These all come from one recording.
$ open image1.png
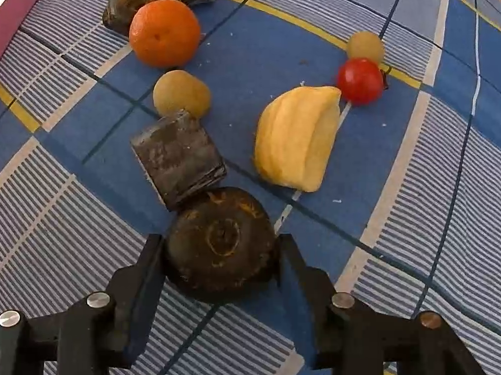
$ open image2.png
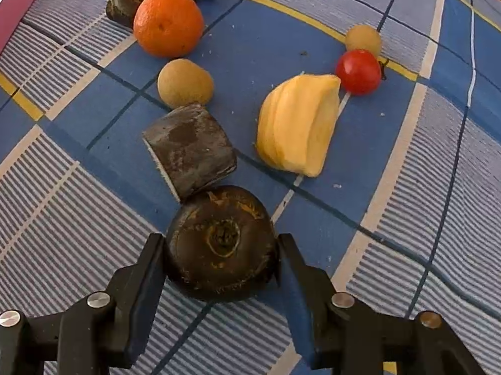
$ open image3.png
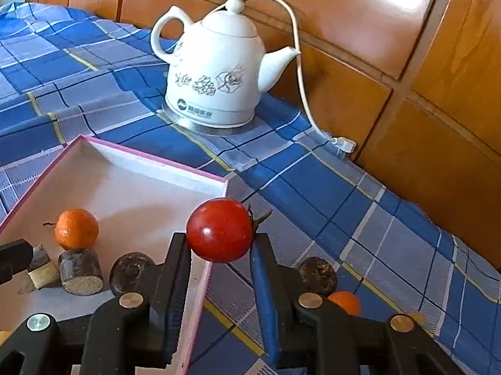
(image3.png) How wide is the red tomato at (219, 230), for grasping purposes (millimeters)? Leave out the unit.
26
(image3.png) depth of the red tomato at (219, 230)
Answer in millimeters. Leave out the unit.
108
